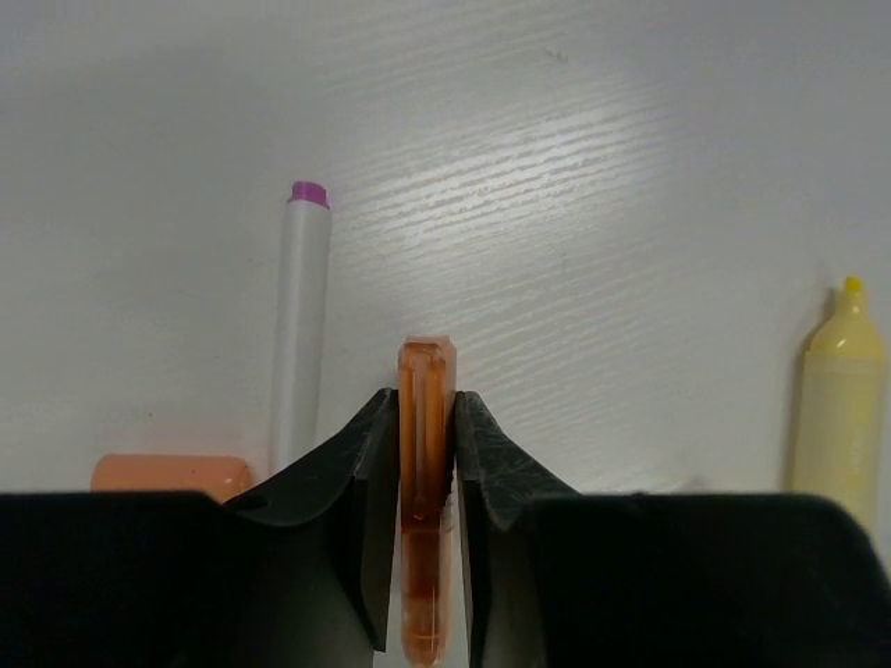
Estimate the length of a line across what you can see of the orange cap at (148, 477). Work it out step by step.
True size ≈ 4.2 cm
Edge pixels: (92, 476), (252, 480)
Size in pixels = √((252 - 92)² + (480 - 476)²) = 160 px
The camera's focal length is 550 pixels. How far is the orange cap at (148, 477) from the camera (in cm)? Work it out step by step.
Depth = focal length × true size / size in pixels = 550 × 4.2 / 160 = 14.4 cm
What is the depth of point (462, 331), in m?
0.165
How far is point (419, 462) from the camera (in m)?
0.123
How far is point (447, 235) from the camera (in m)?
0.166
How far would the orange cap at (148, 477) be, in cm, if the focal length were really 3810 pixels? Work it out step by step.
Depth = focal length × true size / size in pixels = 3810 × 4.2 / 160 = 100.0 cm
